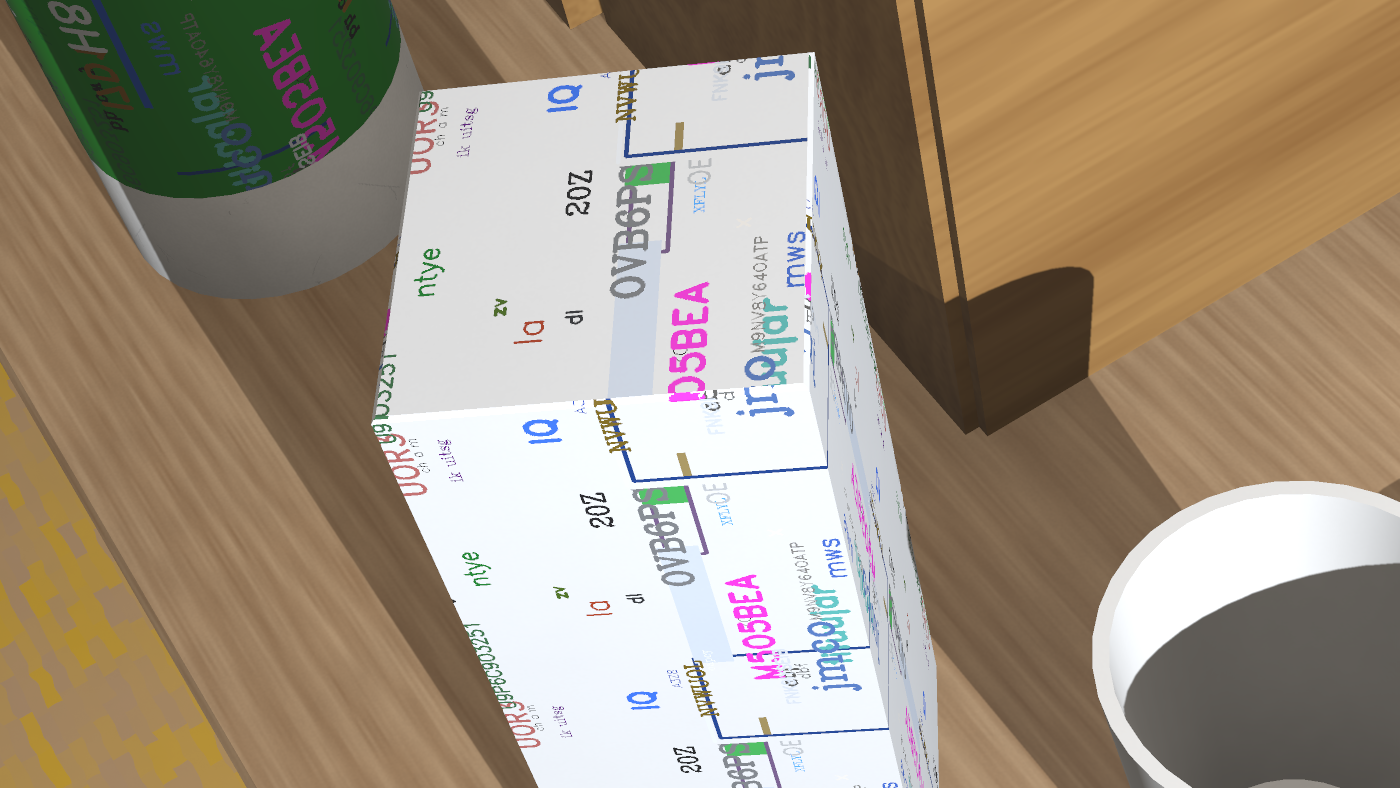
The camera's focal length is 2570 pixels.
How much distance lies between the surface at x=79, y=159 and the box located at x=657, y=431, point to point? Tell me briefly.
approx 37.9 centimetres
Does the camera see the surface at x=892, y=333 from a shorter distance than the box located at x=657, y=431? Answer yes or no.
No.
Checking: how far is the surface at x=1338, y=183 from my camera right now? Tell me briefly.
61.3 centimetres.
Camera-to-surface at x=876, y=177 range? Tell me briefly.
56.7 centimetres from the camera.
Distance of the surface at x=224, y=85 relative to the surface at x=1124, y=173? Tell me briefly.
Straight line: 21.5 centimetres.
